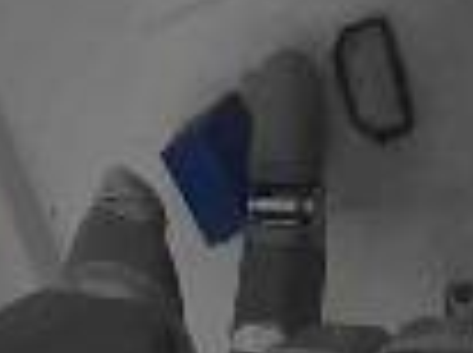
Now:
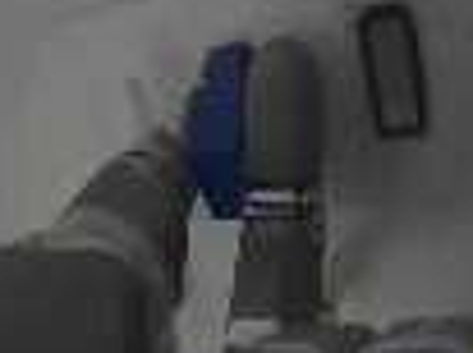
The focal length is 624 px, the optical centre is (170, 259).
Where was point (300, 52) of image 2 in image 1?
[444, 17]
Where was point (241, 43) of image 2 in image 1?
[377, 17]
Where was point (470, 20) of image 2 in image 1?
out of view
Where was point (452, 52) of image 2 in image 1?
out of view
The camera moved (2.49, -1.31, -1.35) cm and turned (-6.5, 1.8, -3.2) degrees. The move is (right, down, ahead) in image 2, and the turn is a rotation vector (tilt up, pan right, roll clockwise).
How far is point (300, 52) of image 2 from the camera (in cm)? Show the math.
Match in image 1: (444, 17)
Lens distortion: too large to triangulate
Depth by eye ≈ 11.8 cm
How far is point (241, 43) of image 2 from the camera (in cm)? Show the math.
Match in image 1: (377, 17)
Lens distortion: too large to triangulate
Depth by eye ≈ 12.6 cm
